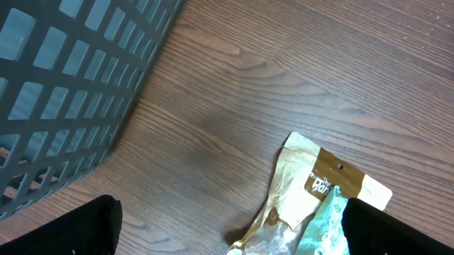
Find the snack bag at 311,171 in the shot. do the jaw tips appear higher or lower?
lower
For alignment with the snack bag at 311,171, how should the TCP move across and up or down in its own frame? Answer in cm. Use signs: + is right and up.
[+10.4, -10.3]
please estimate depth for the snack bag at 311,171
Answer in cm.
28.9
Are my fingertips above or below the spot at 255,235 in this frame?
above
